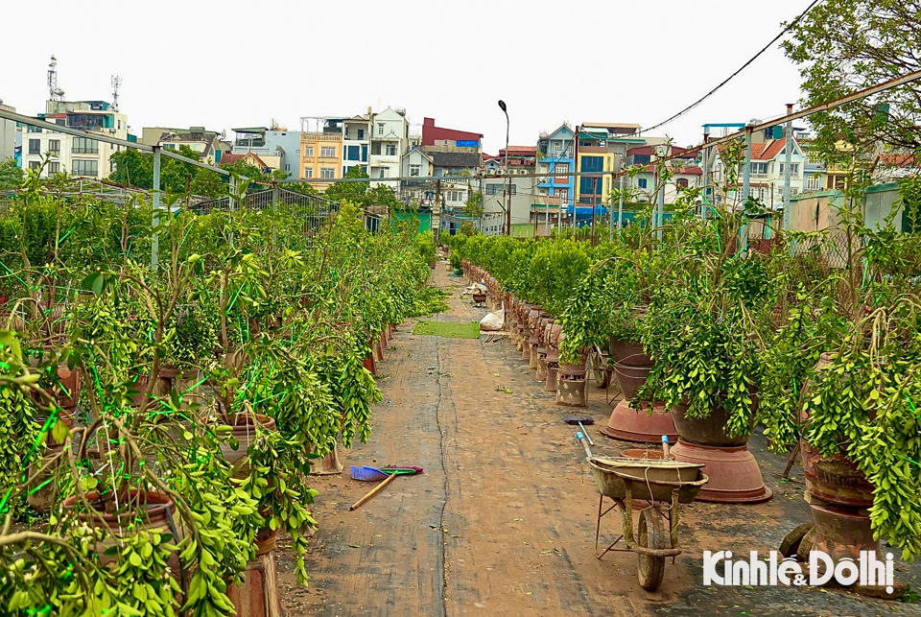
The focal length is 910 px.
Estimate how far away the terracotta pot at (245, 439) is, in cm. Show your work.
Endpoints: (225, 459), (272, 417)
Physical size ≈ 32.5 cm
Size in the image = √((272 − 225)² + (459 − 417)²) = 63 px
Distance = focal length × physical size / size in the image = 910 × 32.5 / 63 = 469.4 cm
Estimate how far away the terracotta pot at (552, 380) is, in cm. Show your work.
Endpoints: (552, 366), (550, 392)
Physical size ≈ 34.7 cm
Size in the image = √((552 − 550)² + (392 − 366)²) = 26 px
Distance = focal length × physical size / size in the image = 910 × 34.7 / 26 = 1214.5 cm
